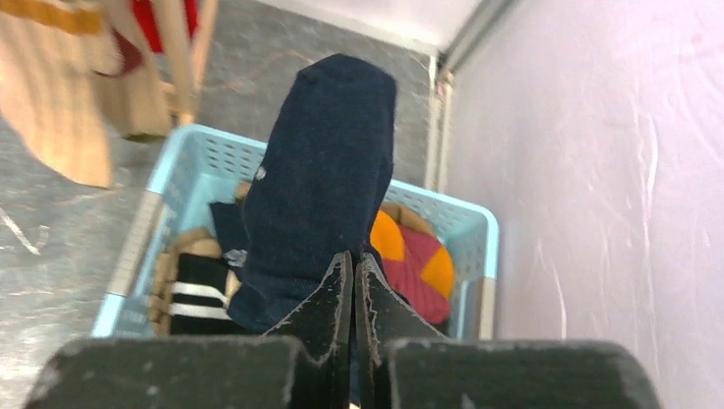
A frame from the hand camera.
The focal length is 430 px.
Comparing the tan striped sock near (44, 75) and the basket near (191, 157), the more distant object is the basket.
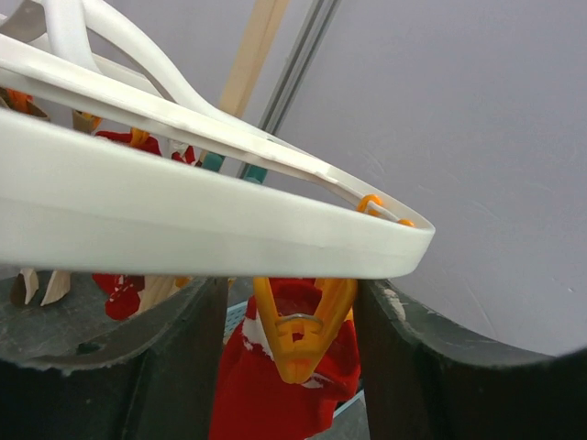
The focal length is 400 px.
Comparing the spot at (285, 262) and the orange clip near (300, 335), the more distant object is the orange clip near (300, 335).
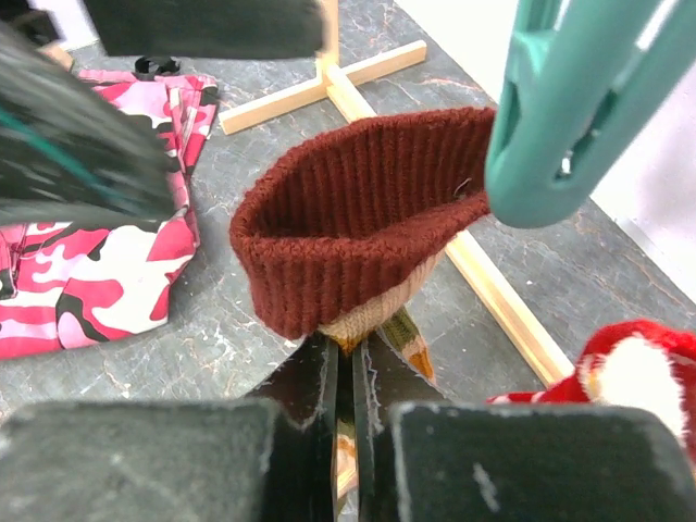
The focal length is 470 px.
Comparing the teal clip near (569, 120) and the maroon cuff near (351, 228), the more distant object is the maroon cuff.
